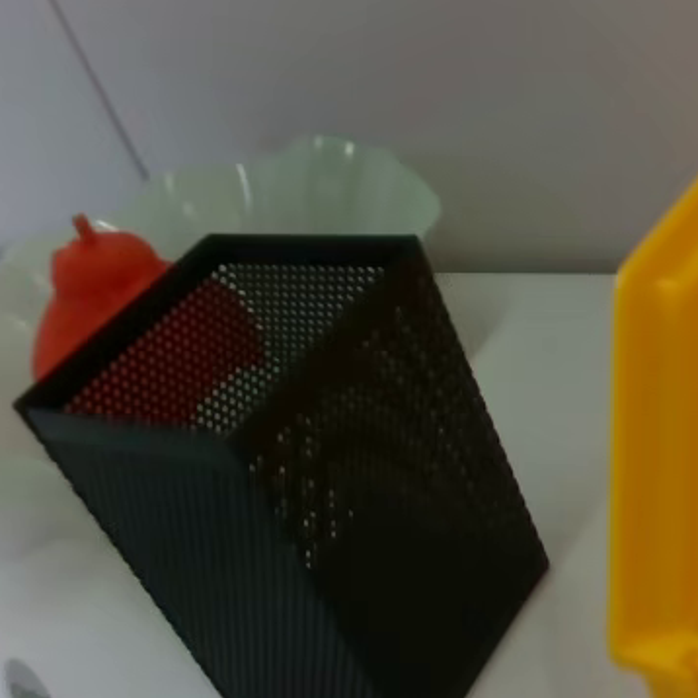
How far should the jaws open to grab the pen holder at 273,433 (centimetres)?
9.9 cm
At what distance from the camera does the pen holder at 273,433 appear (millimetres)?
240 mm
